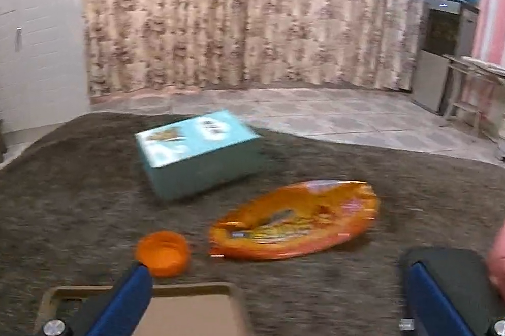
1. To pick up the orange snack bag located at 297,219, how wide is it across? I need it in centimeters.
The true width of the orange snack bag located at 297,219 is 6.4 cm.
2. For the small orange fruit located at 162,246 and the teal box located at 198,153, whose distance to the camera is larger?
Of the small orange fruit located at 162,246 and the teal box located at 198,153, the more remote from the camera is the teal box.
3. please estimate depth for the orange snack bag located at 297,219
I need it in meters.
The depth of the orange snack bag located at 297,219 is 0.272 m.
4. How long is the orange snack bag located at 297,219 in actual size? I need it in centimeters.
At its longest, the orange snack bag located at 297,219 measures roughly 14.7 cm.
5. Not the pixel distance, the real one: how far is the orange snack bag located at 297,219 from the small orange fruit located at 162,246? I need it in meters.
A straight line from the orange snack bag located at 297,219 to the small orange fruit located at 162,246 would be 0.117 m long.
